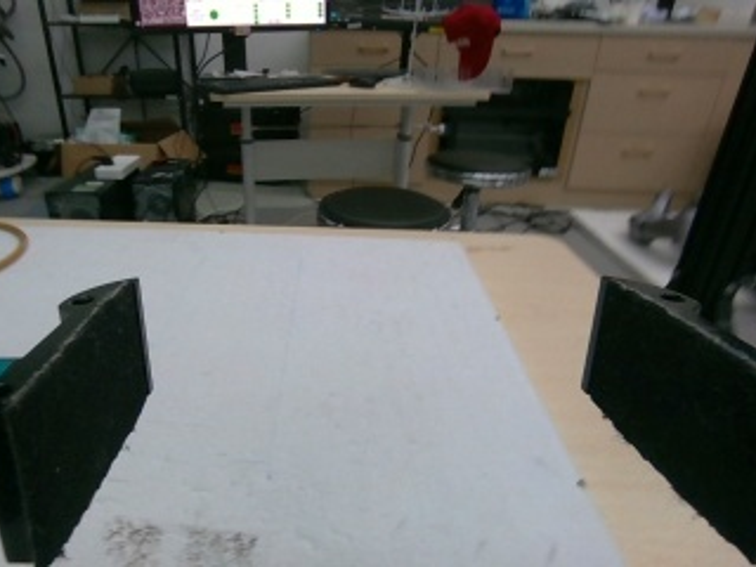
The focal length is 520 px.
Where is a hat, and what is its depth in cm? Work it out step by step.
Position in the image: (468, 31)
Edge pixels: (456, 45), (498, 31)
Span in pixels = √((498 − 456)² + (45 − 31)²) = 44 px
Real span ≈ 11.6 cm
Distance = focal length × real span / span in pixels = 520 × 11.6 / 44 = 137.1 cm
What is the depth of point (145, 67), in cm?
306.4
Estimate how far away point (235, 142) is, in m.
2.793
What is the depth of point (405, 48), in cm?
182.1
